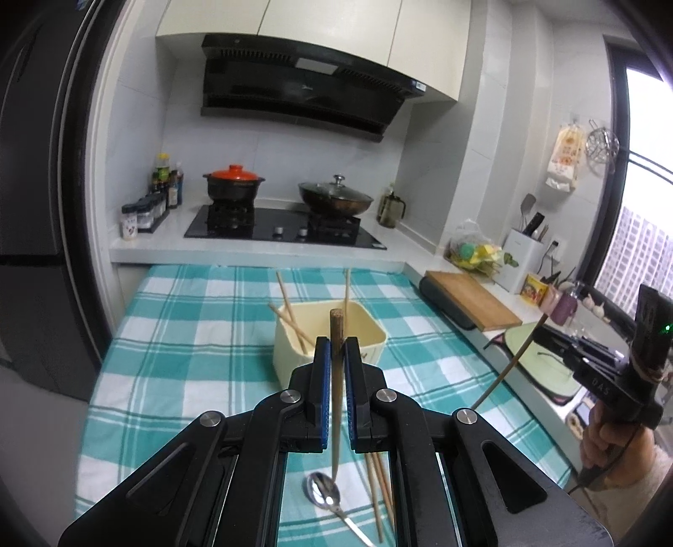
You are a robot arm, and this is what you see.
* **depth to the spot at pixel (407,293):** 33.2in.
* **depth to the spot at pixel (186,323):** 19.3in.
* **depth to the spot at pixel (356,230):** 42.7in.
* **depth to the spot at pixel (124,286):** 25.3in.
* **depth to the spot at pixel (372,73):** 29.3in.
